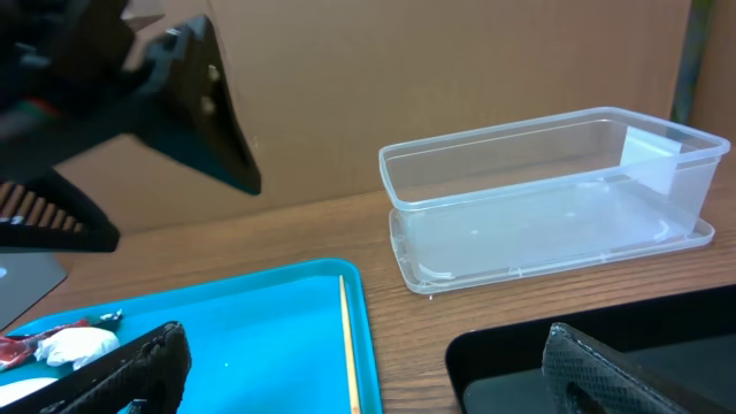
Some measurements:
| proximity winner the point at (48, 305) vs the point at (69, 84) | the point at (69, 84) |
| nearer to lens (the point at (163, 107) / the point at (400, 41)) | the point at (163, 107) |
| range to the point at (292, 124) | 23.0 inches |
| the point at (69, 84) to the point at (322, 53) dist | 18.3 inches |
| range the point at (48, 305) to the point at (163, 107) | 21.3 inches |
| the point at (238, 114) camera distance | 22.6 inches |
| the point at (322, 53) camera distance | 21.2 inches |
